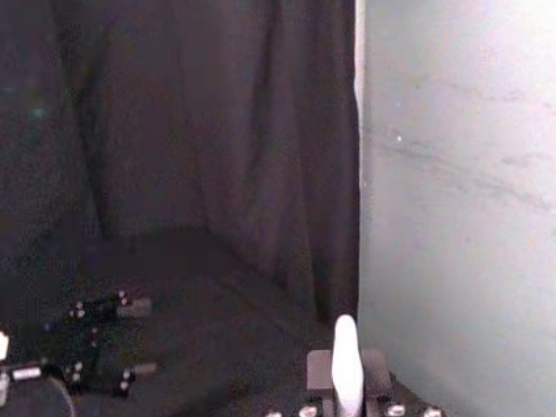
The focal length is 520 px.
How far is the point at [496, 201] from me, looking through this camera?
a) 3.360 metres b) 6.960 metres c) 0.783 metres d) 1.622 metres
c

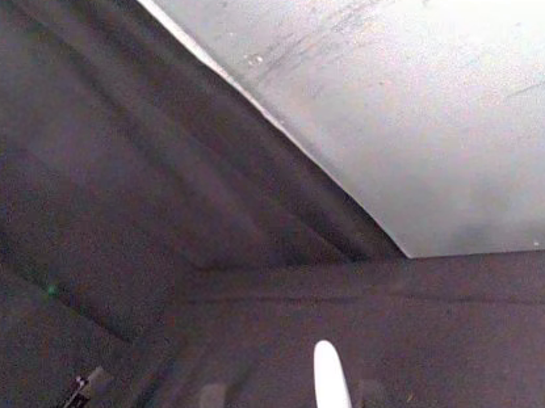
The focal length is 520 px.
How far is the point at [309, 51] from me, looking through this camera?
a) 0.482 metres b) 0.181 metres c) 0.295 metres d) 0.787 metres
d

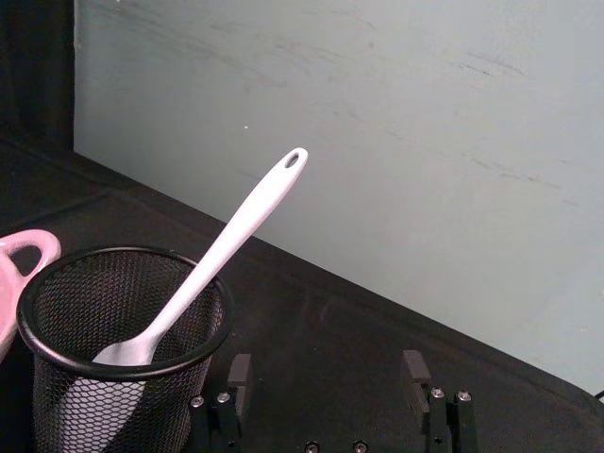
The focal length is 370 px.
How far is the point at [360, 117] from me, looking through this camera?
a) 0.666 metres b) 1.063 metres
a

